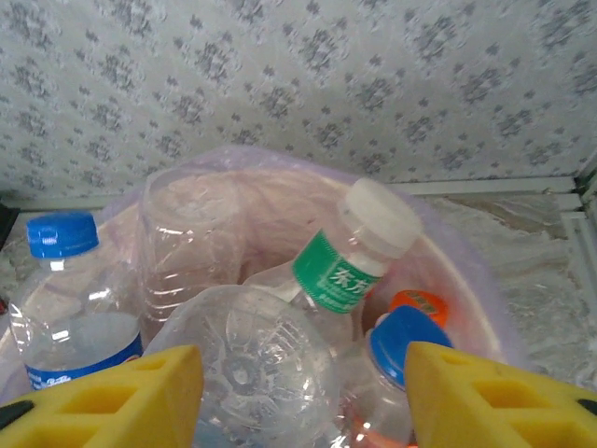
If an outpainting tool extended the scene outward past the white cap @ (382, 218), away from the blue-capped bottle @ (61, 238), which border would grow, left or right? right
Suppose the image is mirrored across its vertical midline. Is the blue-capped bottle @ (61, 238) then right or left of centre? right
